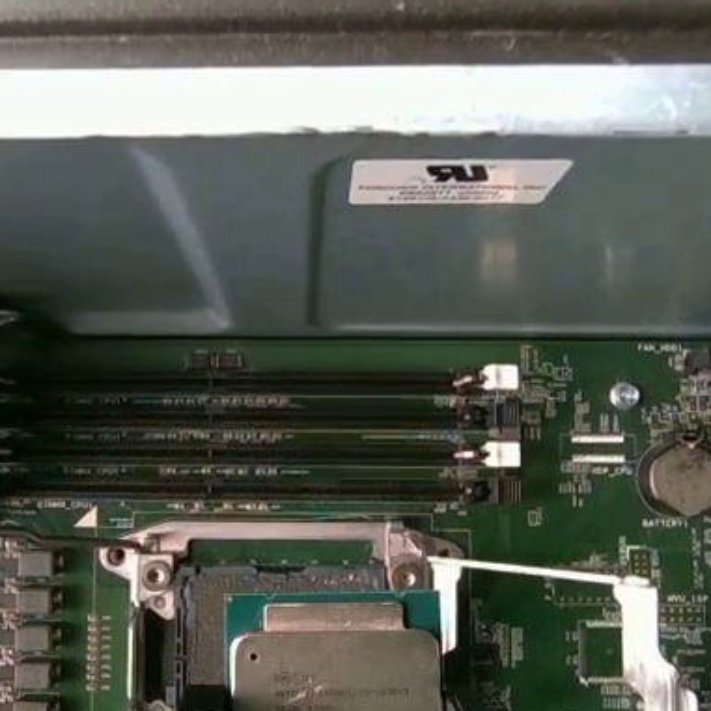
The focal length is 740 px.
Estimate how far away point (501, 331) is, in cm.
21.1
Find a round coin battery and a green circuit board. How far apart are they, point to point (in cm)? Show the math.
Round coin battery: pixel (678, 478), depth ≈ 20.4 cm
Green circuit board: pixel (618, 506), depth ≈ 20.9 cm
Difference in the image plane ≈ 1.7 cm
Depth difference = 20.9 - 20.4 = 0.5 cm
Distance = sqrt(difference in the image plane^2 + depth difference^2) = sqrt(1.7^2 + 0.5^2) = 1.8 cm
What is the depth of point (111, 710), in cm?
20.8
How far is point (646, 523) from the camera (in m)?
0.209
